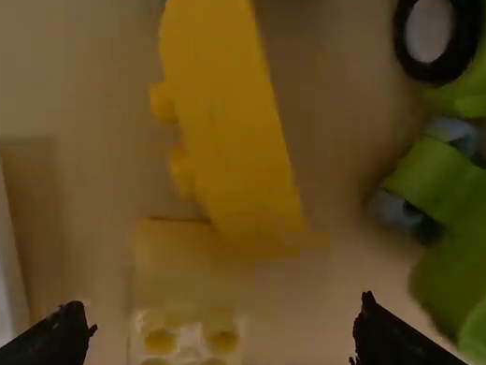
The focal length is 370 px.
If the image is cropped to the columns between its right edge and the pale yellow block located at (185, 360)'s center, is the green vehicle located at (462, 225)'s center inside the crop?
=> yes
Which object has less sideways clearance from the picture's left border, the green vehicle located at (462, 225) or the pale yellow block located at (185, 360)?
=> the pale yellow block
